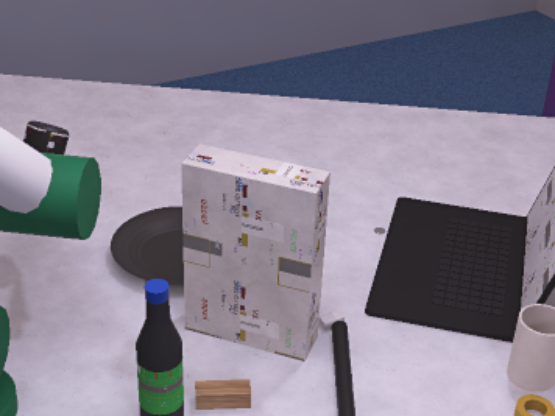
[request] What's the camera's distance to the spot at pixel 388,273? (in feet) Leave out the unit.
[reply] 5.3
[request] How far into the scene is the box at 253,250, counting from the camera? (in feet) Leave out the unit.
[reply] 4.5
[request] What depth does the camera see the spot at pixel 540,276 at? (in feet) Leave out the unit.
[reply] 4.9
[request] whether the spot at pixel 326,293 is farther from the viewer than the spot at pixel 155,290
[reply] Yes
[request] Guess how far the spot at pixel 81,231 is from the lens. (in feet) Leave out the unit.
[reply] 4.1
